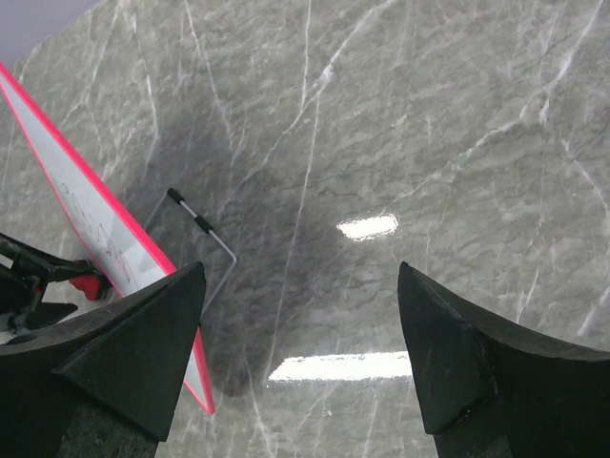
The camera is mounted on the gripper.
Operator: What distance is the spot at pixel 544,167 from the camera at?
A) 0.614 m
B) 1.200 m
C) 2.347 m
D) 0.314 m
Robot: D)
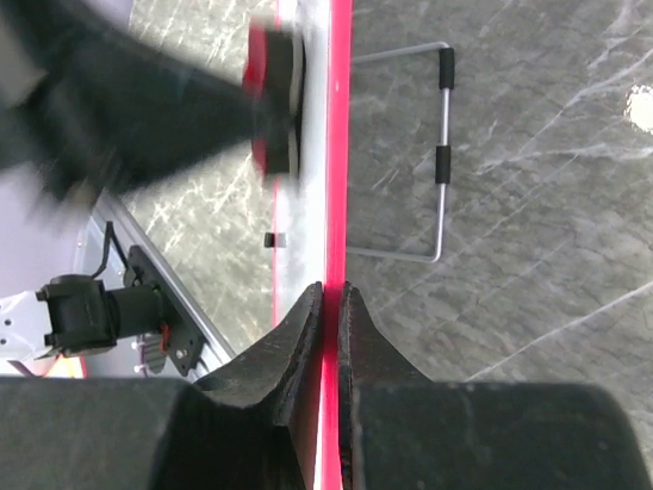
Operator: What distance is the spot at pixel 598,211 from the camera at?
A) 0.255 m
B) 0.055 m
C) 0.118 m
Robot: A)
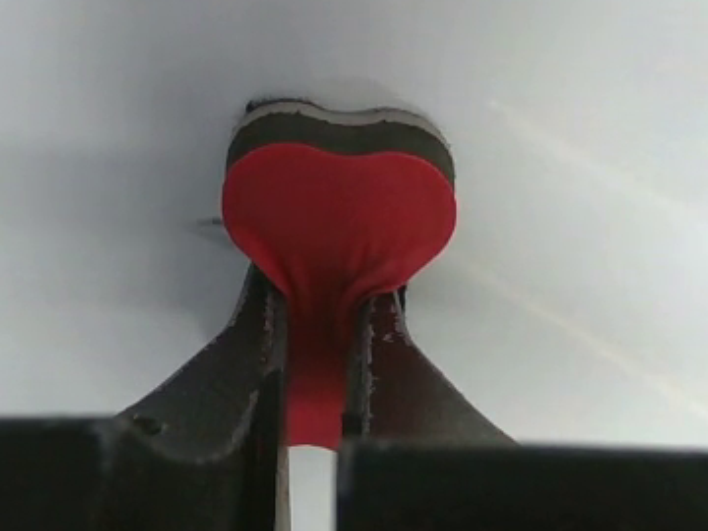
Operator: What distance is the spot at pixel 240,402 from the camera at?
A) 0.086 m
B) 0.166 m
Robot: A)
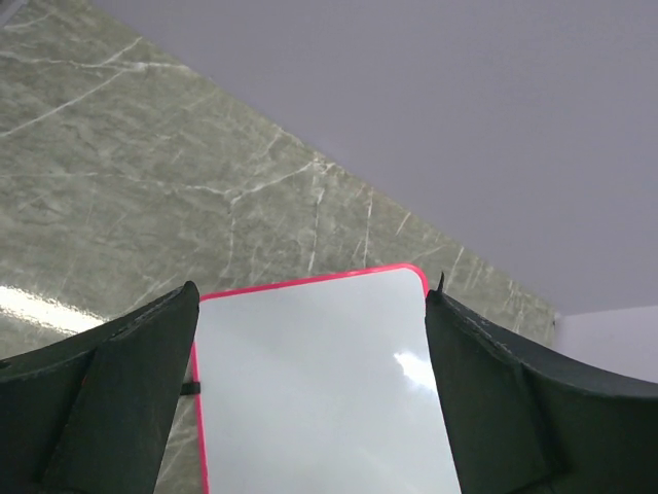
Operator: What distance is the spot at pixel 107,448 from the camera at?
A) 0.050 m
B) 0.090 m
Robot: B)
